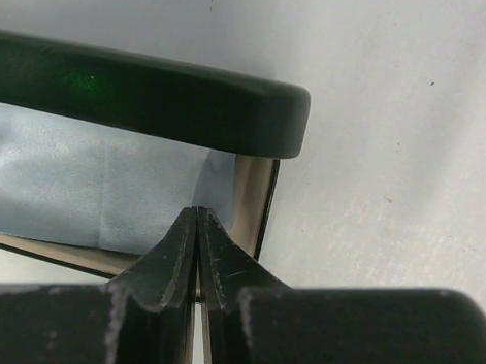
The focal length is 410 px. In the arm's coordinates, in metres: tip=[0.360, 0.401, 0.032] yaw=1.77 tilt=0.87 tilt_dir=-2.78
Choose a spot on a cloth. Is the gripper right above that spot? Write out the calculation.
Cloth: at (54, 178)
Where the gripper would land: (202, 213)
Gap right in the image ≈ -0.063 m
Gap up in the image ≈ 0.014 m
Image right, in the arm's axes = (cos(yaw), sin(yaw)) = (cos(1.77), sin(1.77)) = (-0.198, 0.980)
Image up, in the arm's axes = (-sin(yaw), cos(yaw)) = (-0.980, -0.198)
Move = gap right · image right + gap up · image up = -0.063 · (-0.198, 0.980) + 0.014 · (-0.980, -0.198) = (-0.001, -0.065) m
Goal = tip + move = (0.360, 0.401) + (-0.001, -0.065) = (0.359, 0.336) m
Length of the move = √((-0.001)² + (-0.065)²) = 0.065 m
Lined up (within 0.02 m)? 0.065 ≥ 0.02, so no
